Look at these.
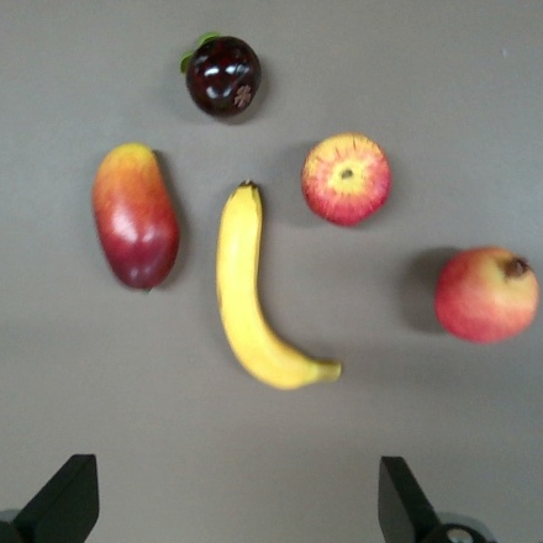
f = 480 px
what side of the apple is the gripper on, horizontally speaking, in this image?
left
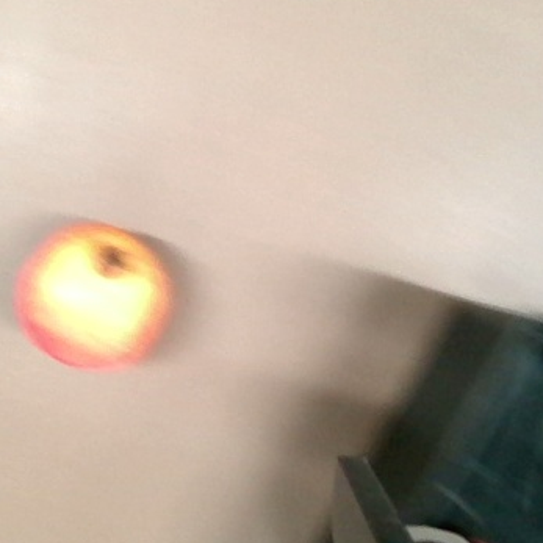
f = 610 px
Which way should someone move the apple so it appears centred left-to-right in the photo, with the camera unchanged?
right
